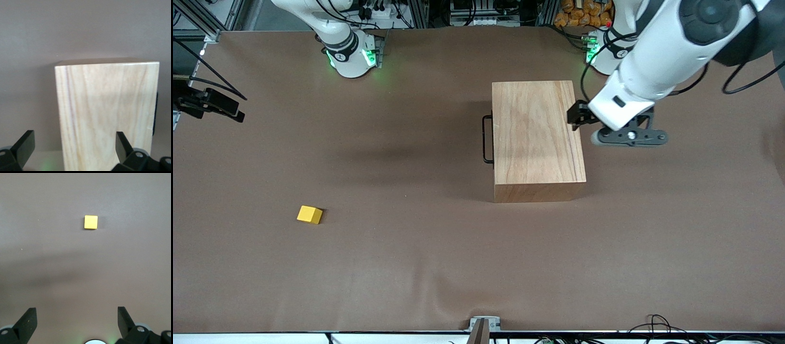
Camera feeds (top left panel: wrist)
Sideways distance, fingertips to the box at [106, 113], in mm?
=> 69 mm right
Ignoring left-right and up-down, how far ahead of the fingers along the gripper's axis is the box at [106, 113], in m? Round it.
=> 0.20 m
